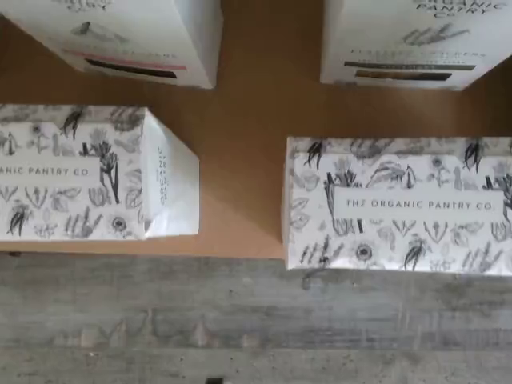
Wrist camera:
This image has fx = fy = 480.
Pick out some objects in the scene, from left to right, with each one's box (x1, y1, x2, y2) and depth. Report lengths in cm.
1. white patterned box: [0, 105, 199, 241], 22.9 cm
2. white patterned box: [0, 0, 223, 89], 31.3 cm
3. white patterned box: [282, 138, 512, 275], 22.5 cm
4. white patterned box: [321, 0, 512, 90], 31.8 cm

